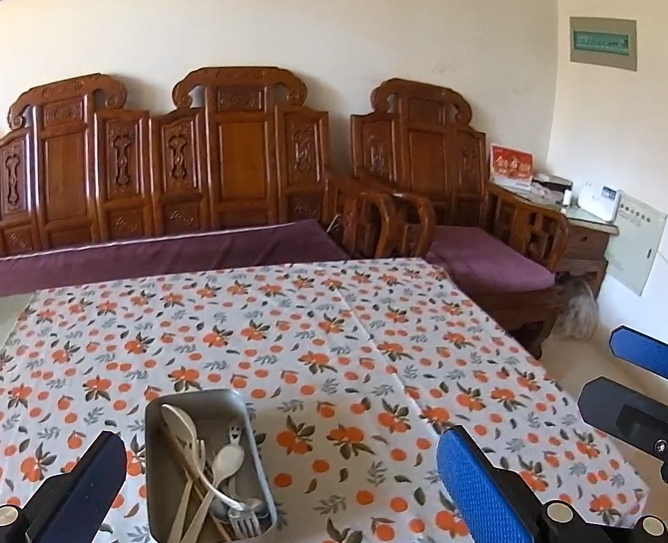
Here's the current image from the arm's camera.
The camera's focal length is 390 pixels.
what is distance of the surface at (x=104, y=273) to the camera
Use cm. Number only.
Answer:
107.5
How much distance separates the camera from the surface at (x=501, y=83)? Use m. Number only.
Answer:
1.748
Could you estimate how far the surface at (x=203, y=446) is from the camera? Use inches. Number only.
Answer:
15.4
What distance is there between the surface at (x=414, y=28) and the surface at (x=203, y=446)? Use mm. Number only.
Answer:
1823
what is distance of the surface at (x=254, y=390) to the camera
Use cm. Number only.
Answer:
53.2
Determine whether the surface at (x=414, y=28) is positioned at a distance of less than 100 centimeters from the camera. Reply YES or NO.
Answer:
NO.
